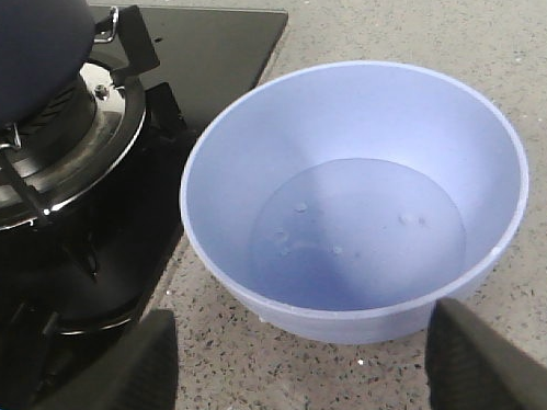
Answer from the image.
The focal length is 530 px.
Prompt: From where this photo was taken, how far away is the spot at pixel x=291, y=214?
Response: 293 mm

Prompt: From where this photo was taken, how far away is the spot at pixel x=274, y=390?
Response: 249 mm

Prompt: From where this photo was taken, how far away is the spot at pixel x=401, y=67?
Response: 271 mm

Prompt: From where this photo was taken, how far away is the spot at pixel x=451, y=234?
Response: 268 mm

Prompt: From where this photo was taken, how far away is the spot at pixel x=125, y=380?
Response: 86 mm

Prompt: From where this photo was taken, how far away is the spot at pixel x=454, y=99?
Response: 258 mm

